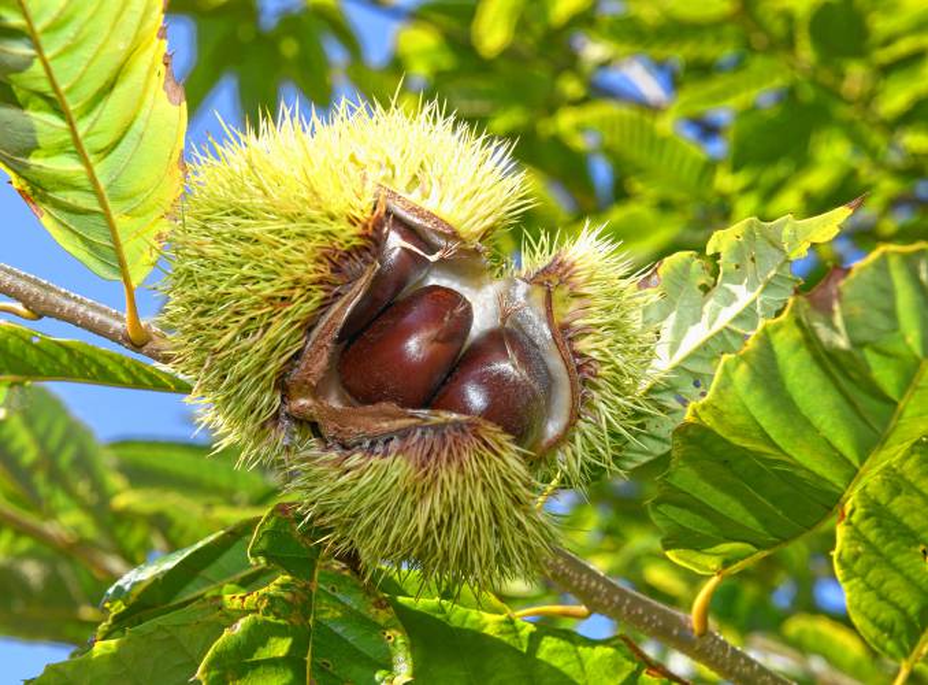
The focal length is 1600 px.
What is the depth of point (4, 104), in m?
0.307
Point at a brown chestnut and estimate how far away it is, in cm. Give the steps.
Pixel: (408, 348)
Opposite edges: (352, 396), (466, 297)
Size in the image = √((466 - 352)² + (396 - 297)²) = 151 px
Real size ≈ 2.8 cm
Distance = focal length · real size / size in the image = 1600 · 2.8 / 151 = 29.7 cm
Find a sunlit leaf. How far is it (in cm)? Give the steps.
Pixel: (717, 311)
Opposite edges: (619, 462), (841, 207)
Size in the image = √((841 - 619)² + (462 - 207)²) = 338 px
Real size ≈ 7.1 cm
Distance = focal length · real size / size in the image = 1600 · 7.1 / 338 = 33.6 cm
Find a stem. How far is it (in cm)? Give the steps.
Pixel: (555, 611)
Opposite edges: (512, 613), (590, 611)
Size in the image = √((590 - 512)² + (613 - 611)²) = 78 px
Real size ≈ 1.6 cm
Distance = focal length · real size / size in the image = 1600 · 1.6 / 78 = 32.8 cm
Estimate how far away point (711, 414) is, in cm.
28.4
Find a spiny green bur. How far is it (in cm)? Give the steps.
Pixel: (301, 273)
Opposite edges: (215, 145), (552, 544)
Size in the image = √((552 - 215)² + (544 - 145)²) = 522 px
Real size ≈ 9.6 cm
Distance = focal length · real size / size in the image = 1600 · 9.6 / 522 = 29.4 cm
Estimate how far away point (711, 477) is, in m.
0.300
